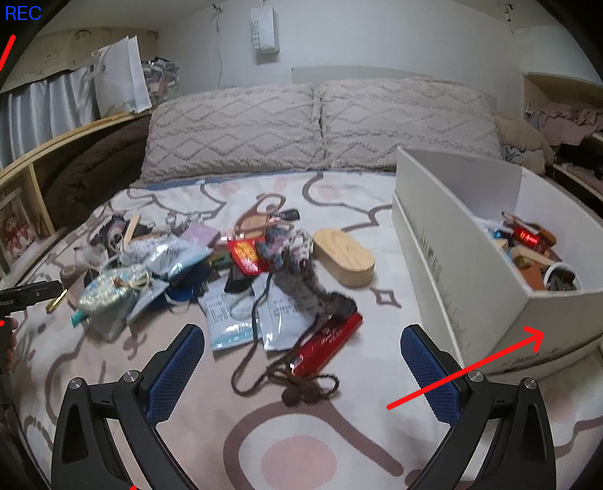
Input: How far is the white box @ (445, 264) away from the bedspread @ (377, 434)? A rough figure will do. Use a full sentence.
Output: A string stretched from the white box @ (445, 264) to the bedspread @ (377, 434) would measure 0.13 meters.
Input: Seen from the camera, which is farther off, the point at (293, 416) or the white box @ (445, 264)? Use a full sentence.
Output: Comparing the white box @ (445, 264) and the point at (293, 416), the more distant object is the white box @ (445, 264).
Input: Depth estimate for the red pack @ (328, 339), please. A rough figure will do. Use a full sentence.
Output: The scene depth at the red pack @ (328, 339) is 0.18 meters.
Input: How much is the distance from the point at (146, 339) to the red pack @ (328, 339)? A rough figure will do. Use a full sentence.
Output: The vector from the point at (146, 339) to the red pack @ (328, 339) has a length of 0.18 meters.
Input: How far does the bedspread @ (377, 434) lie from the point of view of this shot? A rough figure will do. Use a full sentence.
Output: The distance from the camera to the bedspread @ (377, 434) is 0.12 meters.
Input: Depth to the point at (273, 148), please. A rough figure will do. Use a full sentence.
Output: The point at (273, 148) appears at a camera distance of 0.63 meters.
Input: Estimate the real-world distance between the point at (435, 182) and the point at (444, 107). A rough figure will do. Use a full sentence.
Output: The 3D distance between the point at (435, 182) and the point at (444, 107) comes to 0.69 meters.
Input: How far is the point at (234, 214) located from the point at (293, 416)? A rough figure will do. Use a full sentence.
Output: The vector from the point at (234, 214) to the point at (293, 416) has a length of 0.34 meters.
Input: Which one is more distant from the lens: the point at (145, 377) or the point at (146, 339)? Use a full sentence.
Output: Given the point at (145, 377) and the point at (146, 339), the farther one from the lens is the point at (146, 339).
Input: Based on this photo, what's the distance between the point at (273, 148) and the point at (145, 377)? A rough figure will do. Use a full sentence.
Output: The vector from the point at (273, 148) to the point at (145, 377) has a length of 0.68 meters.
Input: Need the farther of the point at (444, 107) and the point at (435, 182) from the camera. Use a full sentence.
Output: Between the point at (444, 107) and the point at (435, 182), the more distant from the lens is the point at (444, 107).
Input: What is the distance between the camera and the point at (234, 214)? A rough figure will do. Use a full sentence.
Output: The distance from the camera to the point at (234, 214) is 0.39 meters.
